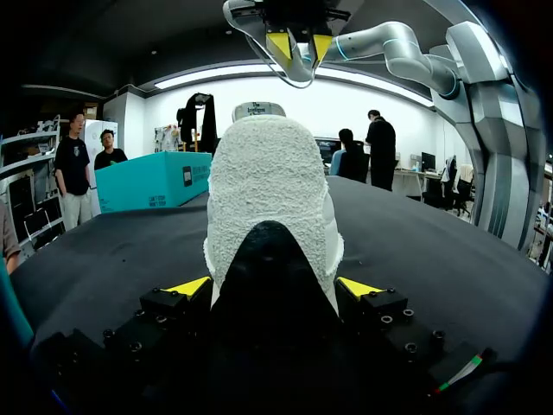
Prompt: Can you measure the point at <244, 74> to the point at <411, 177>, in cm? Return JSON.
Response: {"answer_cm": 400.8}

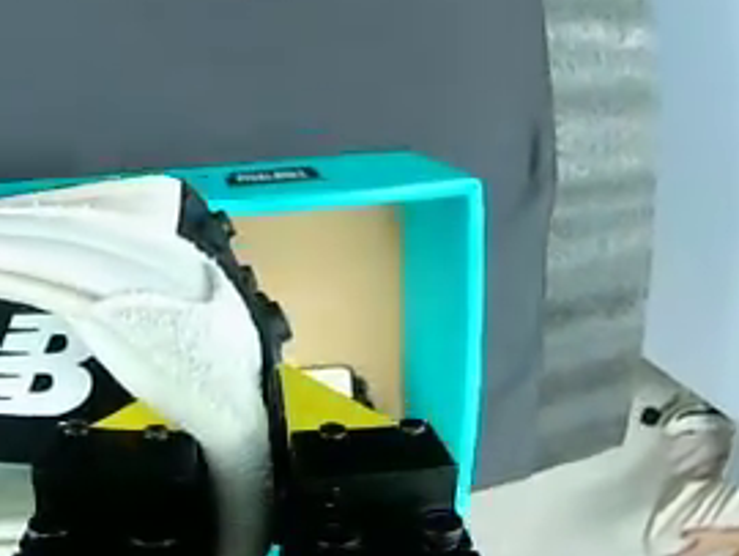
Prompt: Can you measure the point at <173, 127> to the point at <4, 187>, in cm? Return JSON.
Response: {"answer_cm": 13.6}

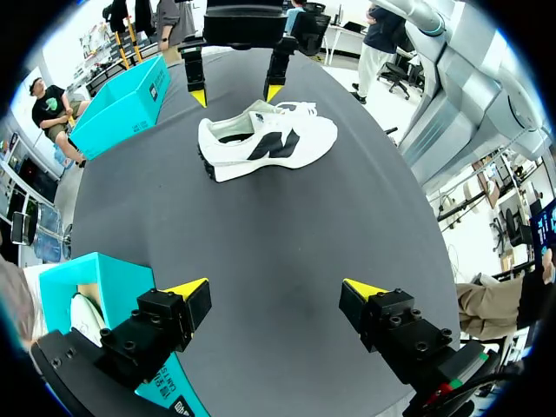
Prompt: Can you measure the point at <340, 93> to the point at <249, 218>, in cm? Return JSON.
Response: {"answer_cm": 53.7}

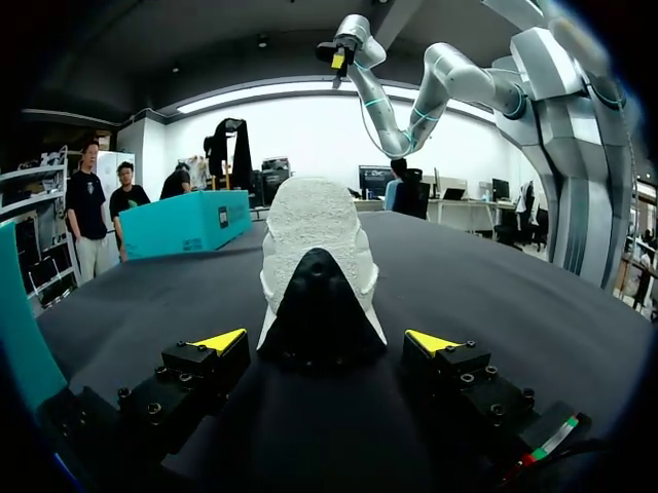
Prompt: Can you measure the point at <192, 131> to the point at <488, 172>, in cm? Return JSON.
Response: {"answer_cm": 551.8}

